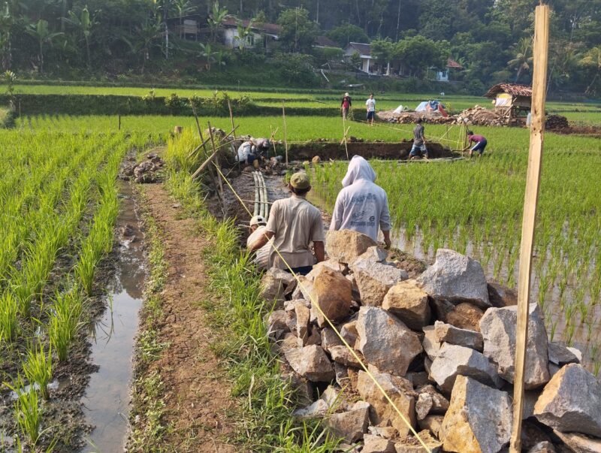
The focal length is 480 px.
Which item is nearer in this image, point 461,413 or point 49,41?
point 461,413

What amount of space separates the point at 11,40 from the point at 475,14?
51968 millimetres

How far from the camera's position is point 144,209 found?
7.03 meters

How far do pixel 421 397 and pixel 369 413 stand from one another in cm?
31

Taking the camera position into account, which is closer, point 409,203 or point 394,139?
point 409,203

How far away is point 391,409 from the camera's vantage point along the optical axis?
247 centimetres

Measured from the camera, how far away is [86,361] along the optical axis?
3256mm

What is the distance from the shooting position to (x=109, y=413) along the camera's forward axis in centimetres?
278

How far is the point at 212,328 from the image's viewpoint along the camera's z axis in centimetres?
349

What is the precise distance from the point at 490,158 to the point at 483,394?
37.9 ft

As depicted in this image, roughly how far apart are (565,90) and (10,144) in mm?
50340

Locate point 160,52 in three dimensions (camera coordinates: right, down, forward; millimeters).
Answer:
(-10001, -12441, 34469)

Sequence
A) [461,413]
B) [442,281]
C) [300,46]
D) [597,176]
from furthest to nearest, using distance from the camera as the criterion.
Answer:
[300,46] → [597,176] → [442,281] → [461,413]

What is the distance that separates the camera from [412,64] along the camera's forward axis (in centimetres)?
4397

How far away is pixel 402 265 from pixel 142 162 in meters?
6.28

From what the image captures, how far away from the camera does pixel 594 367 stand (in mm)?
3576

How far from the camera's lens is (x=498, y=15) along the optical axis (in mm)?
57688

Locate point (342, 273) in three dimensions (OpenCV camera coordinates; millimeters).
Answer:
(311, 348, 3607)

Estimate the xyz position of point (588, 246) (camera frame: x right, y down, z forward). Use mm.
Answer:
(3463, 235, 5805)

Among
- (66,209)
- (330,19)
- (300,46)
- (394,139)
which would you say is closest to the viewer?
(66,209)

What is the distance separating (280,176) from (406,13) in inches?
2130

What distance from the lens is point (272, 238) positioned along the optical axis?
4.21 meters

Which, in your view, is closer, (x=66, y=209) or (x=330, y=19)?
(x=66, y=209)
